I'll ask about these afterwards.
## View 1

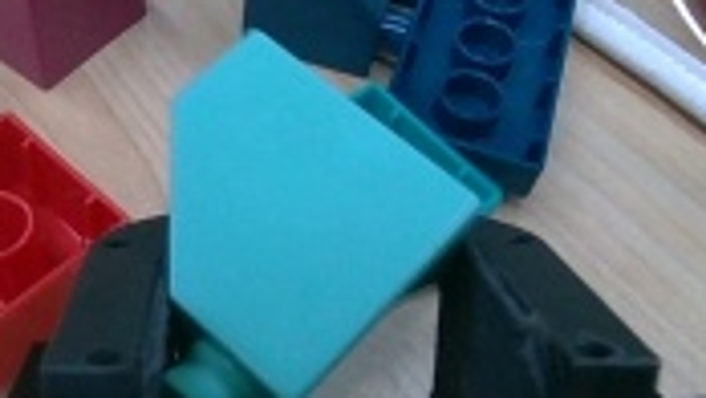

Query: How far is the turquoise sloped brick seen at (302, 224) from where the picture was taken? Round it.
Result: 0.08 m
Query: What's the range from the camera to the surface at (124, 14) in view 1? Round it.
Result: 0.19 m
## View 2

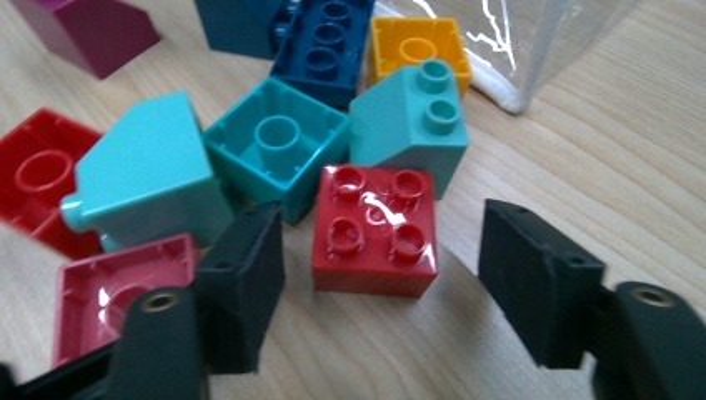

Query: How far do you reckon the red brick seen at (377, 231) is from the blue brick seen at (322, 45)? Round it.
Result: 0.09 m
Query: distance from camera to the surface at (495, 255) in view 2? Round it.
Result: 0.08 m
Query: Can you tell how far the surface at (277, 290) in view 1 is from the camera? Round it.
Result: 0.08 m
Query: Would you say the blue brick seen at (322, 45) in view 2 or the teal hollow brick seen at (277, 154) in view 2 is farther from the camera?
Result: The blue brick
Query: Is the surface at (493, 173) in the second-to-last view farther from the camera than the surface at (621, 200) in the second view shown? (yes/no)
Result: Yes
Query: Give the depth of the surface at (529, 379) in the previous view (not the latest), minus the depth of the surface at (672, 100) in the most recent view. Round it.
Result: -0.08 m
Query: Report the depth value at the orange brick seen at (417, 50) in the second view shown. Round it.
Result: 0.13 m
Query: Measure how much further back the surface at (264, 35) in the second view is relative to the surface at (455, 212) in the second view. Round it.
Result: 0.02 m
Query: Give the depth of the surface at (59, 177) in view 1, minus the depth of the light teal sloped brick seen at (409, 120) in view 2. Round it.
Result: 0.04 m
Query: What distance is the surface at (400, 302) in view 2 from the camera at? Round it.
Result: 0.10 m
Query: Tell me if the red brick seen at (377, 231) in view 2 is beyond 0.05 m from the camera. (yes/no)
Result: Yes
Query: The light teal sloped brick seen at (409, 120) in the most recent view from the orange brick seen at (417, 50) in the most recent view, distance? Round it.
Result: 0.04 m
